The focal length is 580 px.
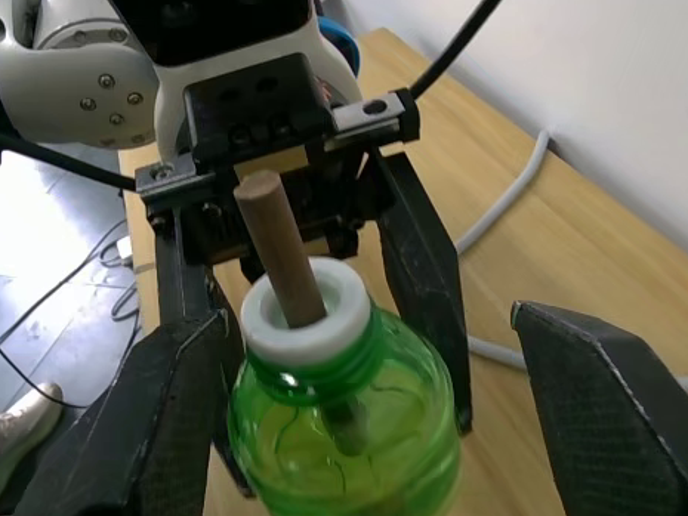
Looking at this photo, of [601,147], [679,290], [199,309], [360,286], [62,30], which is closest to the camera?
[360,286]

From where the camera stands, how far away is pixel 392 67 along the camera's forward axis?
1.734 ft

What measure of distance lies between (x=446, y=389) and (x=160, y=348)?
0.181 ft

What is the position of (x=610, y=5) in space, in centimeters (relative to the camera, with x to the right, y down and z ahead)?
(13.9, -13.2, 30.4)

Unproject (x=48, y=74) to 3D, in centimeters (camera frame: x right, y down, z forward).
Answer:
(-10.5, -6.5, 20.0)

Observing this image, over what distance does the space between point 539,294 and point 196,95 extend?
0.735 feet

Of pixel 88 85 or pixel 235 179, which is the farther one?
pixel 88 85

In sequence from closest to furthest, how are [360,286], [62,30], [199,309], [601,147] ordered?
[360,286] < [199,309] < [62,30] < [601,147]

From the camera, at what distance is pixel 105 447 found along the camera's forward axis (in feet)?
0.20

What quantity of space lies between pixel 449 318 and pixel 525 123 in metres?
0.34

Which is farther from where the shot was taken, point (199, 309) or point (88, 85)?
point (88, 85)

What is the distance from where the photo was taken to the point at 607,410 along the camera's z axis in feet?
0.24

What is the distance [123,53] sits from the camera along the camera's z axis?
0.20m

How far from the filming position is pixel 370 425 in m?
0.10

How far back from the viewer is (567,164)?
38.4cm

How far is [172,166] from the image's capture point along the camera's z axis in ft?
0.48

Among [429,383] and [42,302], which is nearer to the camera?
[429,383]

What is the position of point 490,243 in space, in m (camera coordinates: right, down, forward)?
(0.086, -0.009, 0.345)

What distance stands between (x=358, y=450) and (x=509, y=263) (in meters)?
0.25

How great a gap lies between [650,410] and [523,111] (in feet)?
1.32

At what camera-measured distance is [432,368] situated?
0.11 m

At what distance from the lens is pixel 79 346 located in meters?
1.31

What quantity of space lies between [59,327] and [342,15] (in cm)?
102.7
